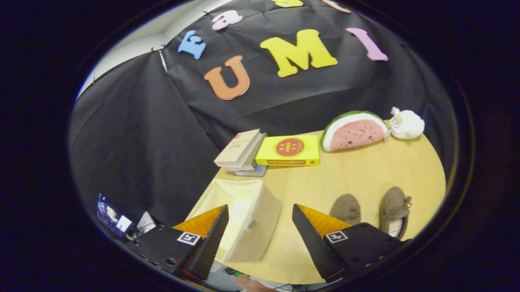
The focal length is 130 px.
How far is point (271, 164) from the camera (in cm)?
55.9
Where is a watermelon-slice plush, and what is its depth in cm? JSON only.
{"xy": [358, 128], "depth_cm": 40.5}
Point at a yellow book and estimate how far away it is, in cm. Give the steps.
Location: (286, 150)
Endpoints: (258, 151), (319, 149)
Size in pixels = √((319 - 258)² + (151 - 149)²) = 61 px
Physical size ≈ 26.6 cm
Depth = focal length × physical size / size in pixels = 130 × 26.6 / 61 = 56.7 cm
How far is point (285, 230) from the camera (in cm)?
30.8
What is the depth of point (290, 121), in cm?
80.9
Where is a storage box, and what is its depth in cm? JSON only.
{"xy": [253, 205], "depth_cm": 26.3}
